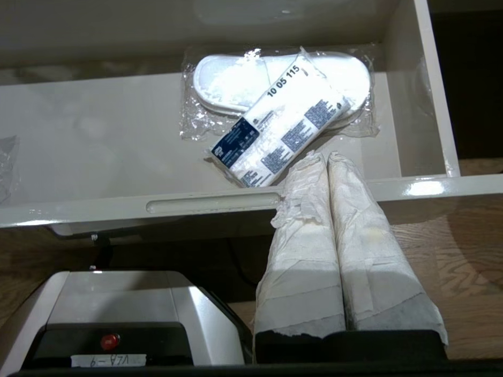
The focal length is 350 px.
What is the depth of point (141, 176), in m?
0.54
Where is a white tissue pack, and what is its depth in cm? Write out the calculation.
Position in the image: (300, 104)
Opposite edges: (228, 172), (325, 78)
Size in pixels = √((325 - 228)² + (172 - 78)²) = 135 px
Real size ≈ 19.3 cm
Depth = focal length · real size / size in pixels = 350 · 19.3 / 135 = 50.0 cm
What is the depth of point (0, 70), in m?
0.58
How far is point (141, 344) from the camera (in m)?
0.60
